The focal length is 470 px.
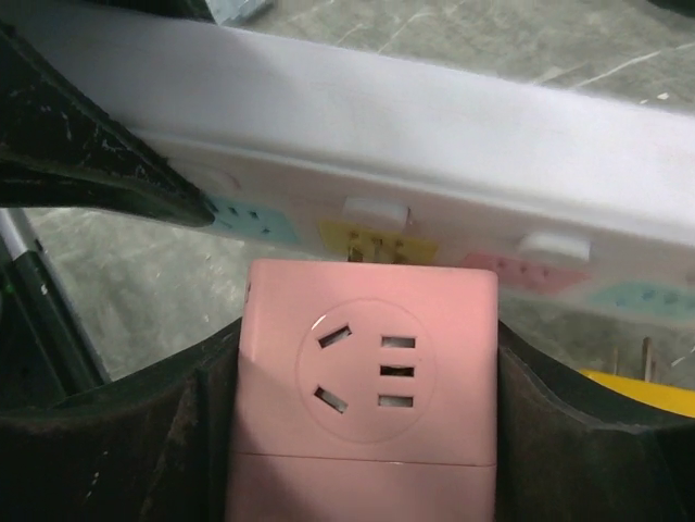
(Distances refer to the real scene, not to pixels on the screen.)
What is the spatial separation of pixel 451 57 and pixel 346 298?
201mm

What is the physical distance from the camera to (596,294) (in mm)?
131

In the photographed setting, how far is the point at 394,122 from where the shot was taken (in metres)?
0.097

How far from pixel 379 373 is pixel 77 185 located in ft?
0.262

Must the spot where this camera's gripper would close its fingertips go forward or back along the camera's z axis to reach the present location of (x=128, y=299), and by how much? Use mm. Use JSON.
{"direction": "forward", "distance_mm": 129}

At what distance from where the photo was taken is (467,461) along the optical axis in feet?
0.317

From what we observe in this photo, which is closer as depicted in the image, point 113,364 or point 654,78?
point 654,78

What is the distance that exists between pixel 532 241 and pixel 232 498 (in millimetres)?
87

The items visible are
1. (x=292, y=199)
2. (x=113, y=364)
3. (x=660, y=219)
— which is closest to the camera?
(x=660, y=219)

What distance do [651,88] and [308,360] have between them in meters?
0.229

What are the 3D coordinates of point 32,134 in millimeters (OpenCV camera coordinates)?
(-46, -18, 73)

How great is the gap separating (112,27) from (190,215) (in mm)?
45

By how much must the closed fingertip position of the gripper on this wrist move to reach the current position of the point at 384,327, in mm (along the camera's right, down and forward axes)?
(0, -3, -46)

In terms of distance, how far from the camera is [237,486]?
10.1 cm

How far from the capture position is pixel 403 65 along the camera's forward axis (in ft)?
0.327

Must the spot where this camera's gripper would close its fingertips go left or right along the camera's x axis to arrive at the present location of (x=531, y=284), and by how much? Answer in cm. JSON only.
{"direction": "right", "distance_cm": 4.5}

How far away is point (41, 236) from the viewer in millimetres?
302

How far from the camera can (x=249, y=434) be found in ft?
0.335

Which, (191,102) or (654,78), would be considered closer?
(191,102)

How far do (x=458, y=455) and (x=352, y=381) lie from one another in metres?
0.027

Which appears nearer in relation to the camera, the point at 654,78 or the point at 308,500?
the point at 308,500

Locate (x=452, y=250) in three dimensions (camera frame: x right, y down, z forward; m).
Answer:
(0.028, -0.003, 0.123)

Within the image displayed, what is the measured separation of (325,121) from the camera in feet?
0.316

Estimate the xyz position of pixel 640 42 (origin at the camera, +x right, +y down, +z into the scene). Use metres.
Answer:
(0.152, -0.113, 0.229)

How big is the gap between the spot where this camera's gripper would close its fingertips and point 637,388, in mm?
94

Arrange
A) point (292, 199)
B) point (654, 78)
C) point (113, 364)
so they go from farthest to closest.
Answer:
1. point (113, 364)
2. point (654, 78)
3. point (292, 199)

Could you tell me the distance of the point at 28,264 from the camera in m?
0.295
